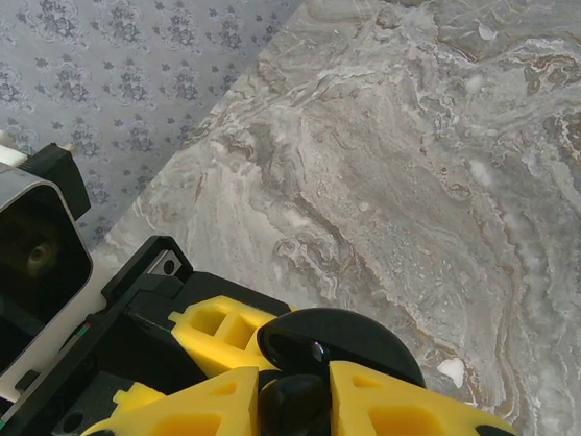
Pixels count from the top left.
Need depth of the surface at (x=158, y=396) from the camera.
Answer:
Somewhere near 10.9 centimeters.
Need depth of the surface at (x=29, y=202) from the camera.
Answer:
Somewhere near 9.5 centimeters.
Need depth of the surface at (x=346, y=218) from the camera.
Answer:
Somewhere near 43.0 centimeters.
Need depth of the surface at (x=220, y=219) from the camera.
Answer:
Somewhere near 53.1 centimeters.
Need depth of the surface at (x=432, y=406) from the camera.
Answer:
Somewhere near 6.9 centimeters.
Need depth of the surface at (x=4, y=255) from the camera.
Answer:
Somewhere near 9.4 centimeters.
